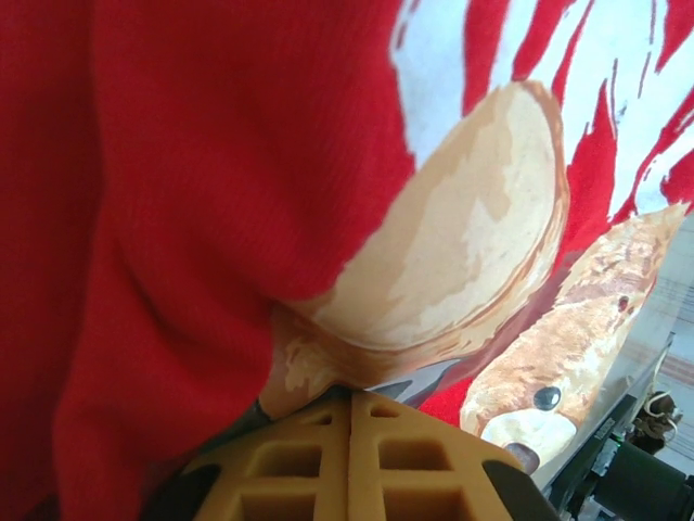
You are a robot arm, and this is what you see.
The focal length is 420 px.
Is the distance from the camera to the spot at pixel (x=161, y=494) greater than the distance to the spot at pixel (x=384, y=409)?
no
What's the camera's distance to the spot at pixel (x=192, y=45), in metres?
The camera is 0.043 m from the spot at pixel (x=192, y=45).
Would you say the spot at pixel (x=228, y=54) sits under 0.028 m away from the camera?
no
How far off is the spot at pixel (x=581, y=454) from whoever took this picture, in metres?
About 0.367 m from the camera.
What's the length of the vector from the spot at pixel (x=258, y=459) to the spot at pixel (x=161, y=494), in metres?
Close to 0.015 m.
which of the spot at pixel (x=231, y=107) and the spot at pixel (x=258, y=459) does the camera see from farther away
My answer is the spot at pixel (x=258, y=459).
